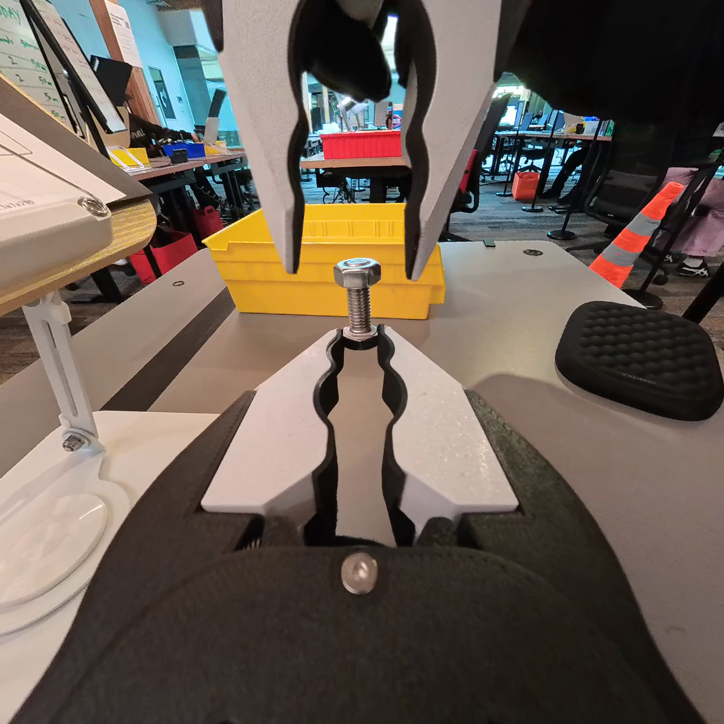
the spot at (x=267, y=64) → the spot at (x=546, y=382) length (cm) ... 31.5
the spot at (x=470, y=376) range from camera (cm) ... 30.9
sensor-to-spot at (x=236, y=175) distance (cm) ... 380.8
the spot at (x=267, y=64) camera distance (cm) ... 8.7
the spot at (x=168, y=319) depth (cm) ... 42.5
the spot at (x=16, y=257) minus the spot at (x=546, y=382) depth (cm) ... -17.6
